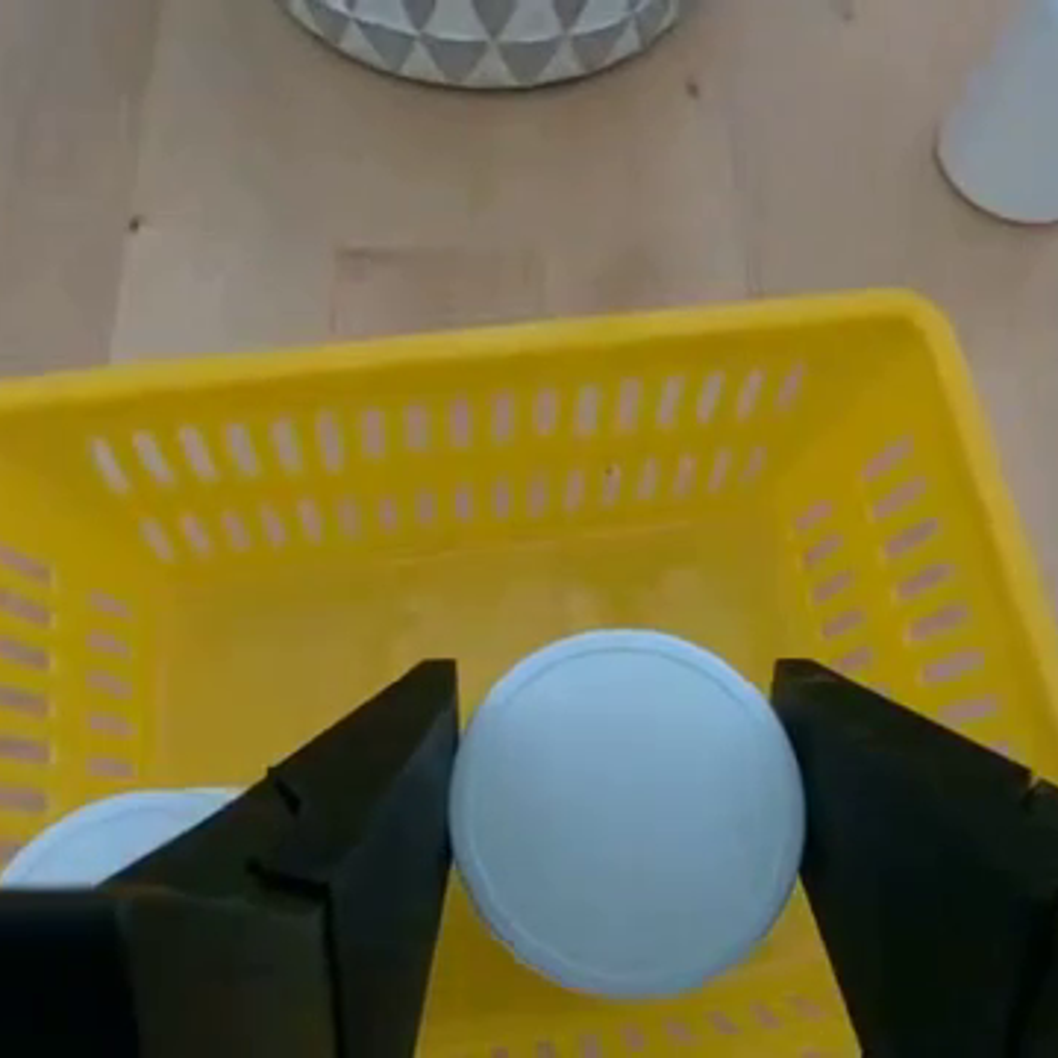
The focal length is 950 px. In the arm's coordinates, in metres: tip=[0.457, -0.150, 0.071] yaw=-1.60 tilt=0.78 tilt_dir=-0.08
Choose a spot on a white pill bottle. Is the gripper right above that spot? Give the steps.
White pill bottle: pixel (627, 809)
Going straight down, the gripper lands at: (616, 694)
Error right in the picture ≈ -0.001 m
Error up in the picture ≈ -0.014 m
Picture right, in the arm's axes = (cos(yaw), sin(yaw)) = (cos(-1.60), sin(-1.60)) = (-0.029, -1.000)
Picture up, in the arm's axes = (-sin(yaw), cos(yaw)) = (1.000, -0.029)
Move = error right × picture right + error up × picture up = -0.001 × (-0.029, -1.000) + (-0.014) × (1.000, -0.029) = (-0.014, 0.001) m
Goal = tip + move = (0.457, -0.150) + (-0.014, 0.001) = (0.443, -0.149) m
Distance to move = √((-0.014)² + 0.001²) = 0.014 m
Lined up (within 0.02 m)? 0.014 < 0.02, so yes
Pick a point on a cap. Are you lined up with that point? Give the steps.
Cap: pixel (545, 839)
Going straight down, the gripper lands at: (616, 694)
Error right in the picture ≈ -0.008 m
Error up in the picture ≈ -0.017 m
Picture right, in the arm's axes = (cos(yaw), sin(yaw)) = (cos(-1.60), sin(-1.60)) = (-0.029, -1.000)
Picture up, in the arm's axes = (-sin(yaw), cos(yaw)) = (1.000, -0.029)
Move = error right × picture right + error up × picture up = -0.008 × (-0.029, -1.000) + (-0.017) × (1.000, -0.029) = (-0.017, 0.008) m
Goal = tip + move = (0.457, -0.150) + (-0.017, 0.008) = (0.440, -0.142) m
Distance to move = √((-0.017)² + 0.008²) = 0.019 m
Lined up (within 0.02 m)? 0.019 < 0.02, so yes
